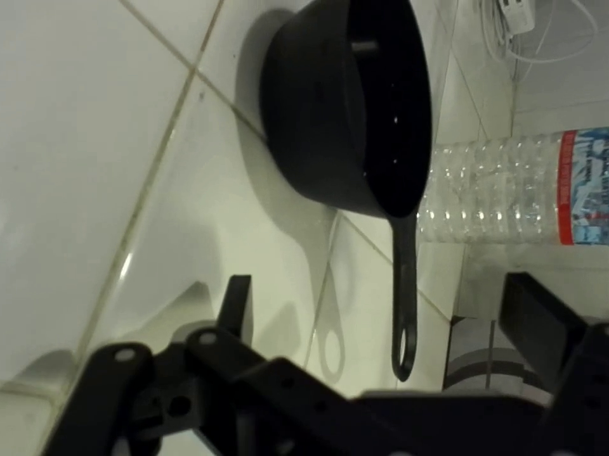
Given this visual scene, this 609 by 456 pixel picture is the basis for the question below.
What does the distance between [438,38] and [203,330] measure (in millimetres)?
359

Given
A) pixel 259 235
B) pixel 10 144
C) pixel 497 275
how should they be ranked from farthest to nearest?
pixel 497 275 → pixel 259 235 → pixel 10 144

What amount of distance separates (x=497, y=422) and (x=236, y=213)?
0.123 metres

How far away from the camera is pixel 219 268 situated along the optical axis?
0.177 m

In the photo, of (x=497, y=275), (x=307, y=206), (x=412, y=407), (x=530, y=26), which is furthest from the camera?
(x=530, y=26)

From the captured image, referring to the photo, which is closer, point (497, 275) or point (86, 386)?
point (86, 386)

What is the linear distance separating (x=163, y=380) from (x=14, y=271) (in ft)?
0.157

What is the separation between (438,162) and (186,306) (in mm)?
196

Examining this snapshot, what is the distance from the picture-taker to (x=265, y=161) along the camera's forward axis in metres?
0.200

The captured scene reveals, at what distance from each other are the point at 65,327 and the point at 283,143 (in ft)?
0.357

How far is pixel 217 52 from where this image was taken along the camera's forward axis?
17.5cm

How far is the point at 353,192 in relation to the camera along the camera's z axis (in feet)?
0.608

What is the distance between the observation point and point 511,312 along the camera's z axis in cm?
15.6

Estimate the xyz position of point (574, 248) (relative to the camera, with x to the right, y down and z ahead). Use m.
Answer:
(0.293, 0.023, 0.514)

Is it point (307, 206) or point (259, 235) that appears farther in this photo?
point (307, 206)

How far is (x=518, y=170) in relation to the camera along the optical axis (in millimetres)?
265

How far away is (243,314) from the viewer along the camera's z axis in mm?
128

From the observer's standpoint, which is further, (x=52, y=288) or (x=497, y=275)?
(x=497, y=275)

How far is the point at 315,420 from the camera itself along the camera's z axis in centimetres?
8.0

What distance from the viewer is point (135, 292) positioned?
14.5 centimetres

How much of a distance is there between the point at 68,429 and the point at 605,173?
0.824 feet

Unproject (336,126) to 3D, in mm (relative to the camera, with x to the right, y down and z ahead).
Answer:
(12, -37, 170)

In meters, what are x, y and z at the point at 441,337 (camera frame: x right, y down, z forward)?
(0.115, 0.092, 0.392)
